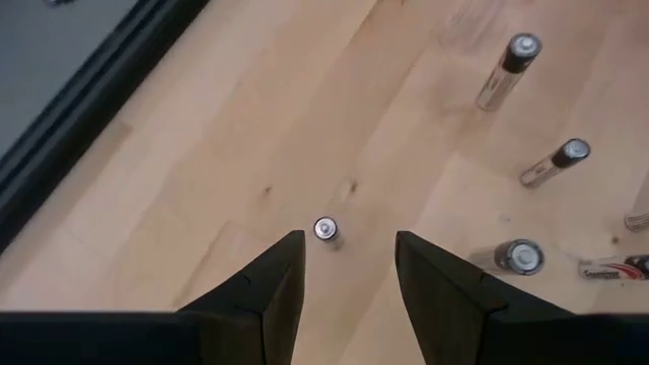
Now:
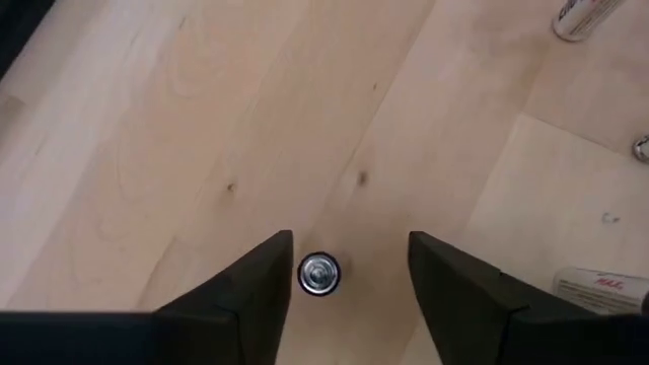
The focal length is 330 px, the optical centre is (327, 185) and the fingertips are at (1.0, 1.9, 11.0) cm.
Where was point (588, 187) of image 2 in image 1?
[493, 199]
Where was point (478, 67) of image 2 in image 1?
[429, 122]
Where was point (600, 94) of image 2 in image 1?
[502, 144]
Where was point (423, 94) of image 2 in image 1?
[394, 137]
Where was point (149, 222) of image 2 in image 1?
[211, 210]
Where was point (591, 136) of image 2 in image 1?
[496, 169]
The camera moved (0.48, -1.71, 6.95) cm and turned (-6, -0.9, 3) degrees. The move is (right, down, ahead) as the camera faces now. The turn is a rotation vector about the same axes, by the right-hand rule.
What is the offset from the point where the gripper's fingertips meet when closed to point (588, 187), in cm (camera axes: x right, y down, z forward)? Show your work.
In image 1: (493, 199)
Lens distortion: small
Corrected for the turn = (493, 199) rotated by (6, 0.9, -3) degrees = (500, 155)
Disparity in x = 500 - 588 = -88 px
Pixels from centre = 500 - 327 = 173 px
Depth = (focal length * move right - pixels from centre * move ahead) / disparity = (330 * 0.48 - 173 * 6.95) / (-88) = (158.4 - 1202.35) / (-88) = -1043.95 / (-88) = 11.9 cm
Right of the camera: about 9.6 cm
Down from the camera: about 0.0 cm
Offset = (right, down, depth) - fingertips = (9.6, 0.0, 11.9) - (1.0, 1.9, 11.0) = (8.6, -1.9, 0.9) cm
Is that point where the fingertips would close? no
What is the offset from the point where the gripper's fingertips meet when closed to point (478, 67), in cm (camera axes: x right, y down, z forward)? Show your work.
In image 1: (429, 122)
Lens distortion: small
Corrected for the turn = (429, 122) rotated by (6, 0.9, -3) degrees = (433, 79)
Disparity in x = 433 - 478 = -45 px
Pixels from centre = 433 - 327 = 106 px
Depth = (focal length * move right - pixels from centre * move ahead) / disparity = (330 * 0.48 - 106 * 6.95) / (-45) = (158.4 - 736.7) / (-45) = -578.3 / (-45) = 12.9 cm
Right of the camera = (x - centre x) * depth / focal length = (478 - 327) * 12.9 / 330 = 5.9 cm
Down from the camera = (y - centre y) * depth / focal length = (67 - 185) * 12.9 / 330 = -4.6 cm
Offset = (right, down, depth) - fingertips = (5.9, -4.6, 12.9) - (1.0, 1.9, 11.0) = (4.9, -6.5, 1.9) cm
Is that point where the fingertips would close? no
